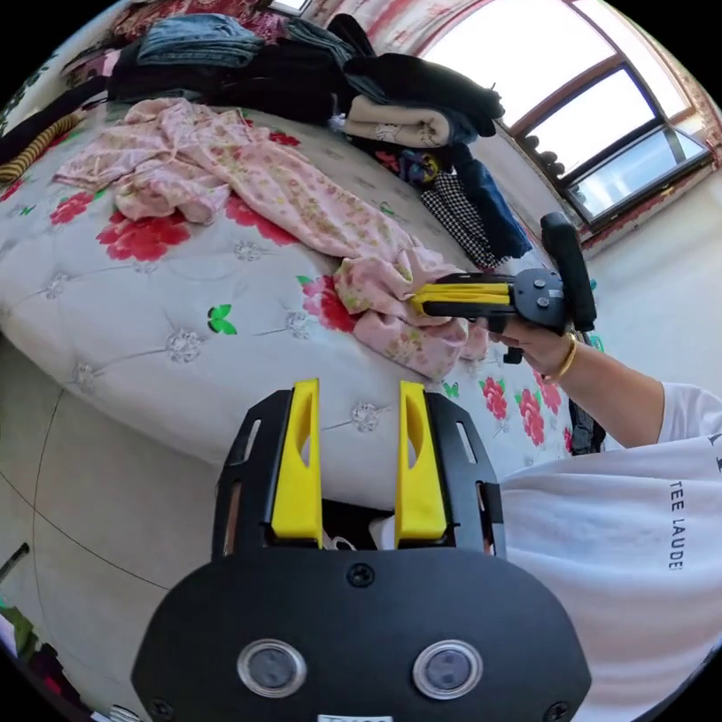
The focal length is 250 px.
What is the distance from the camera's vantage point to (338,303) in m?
0.326

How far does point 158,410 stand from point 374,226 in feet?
1.383

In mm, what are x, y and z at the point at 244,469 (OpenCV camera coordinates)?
(-40, 36, 74)

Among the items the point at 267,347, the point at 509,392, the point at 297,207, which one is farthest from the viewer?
the point at 509,392

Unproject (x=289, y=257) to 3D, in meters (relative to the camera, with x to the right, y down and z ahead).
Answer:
(-0.097, -0.141, 0.318)

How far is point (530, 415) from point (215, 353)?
0.630 meters

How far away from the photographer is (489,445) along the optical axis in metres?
0.387

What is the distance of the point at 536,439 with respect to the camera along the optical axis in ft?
1.589

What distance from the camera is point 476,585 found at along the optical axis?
1.49 inches

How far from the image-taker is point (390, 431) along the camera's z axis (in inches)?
11.31

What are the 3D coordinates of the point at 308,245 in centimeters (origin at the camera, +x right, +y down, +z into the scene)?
(-7.7, -17.0, 34.5)

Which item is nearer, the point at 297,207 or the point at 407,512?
the point at 407,512

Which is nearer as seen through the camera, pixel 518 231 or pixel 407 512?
pixel 407 512

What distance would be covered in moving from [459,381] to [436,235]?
1.314 ft

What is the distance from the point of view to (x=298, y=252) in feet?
1.082

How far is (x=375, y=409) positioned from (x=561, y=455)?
0.643m

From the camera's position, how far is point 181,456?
215 mm

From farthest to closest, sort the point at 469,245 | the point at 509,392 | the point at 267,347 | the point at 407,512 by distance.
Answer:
the point at 469,245 > the point at 509,392 > the point at 267,347 > the point at 407,512

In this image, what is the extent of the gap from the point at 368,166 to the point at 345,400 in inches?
26.12

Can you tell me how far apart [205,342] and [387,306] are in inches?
8.36

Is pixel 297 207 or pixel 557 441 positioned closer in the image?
pixel 297 207

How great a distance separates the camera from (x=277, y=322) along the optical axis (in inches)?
10.64

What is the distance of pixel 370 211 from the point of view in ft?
1.365
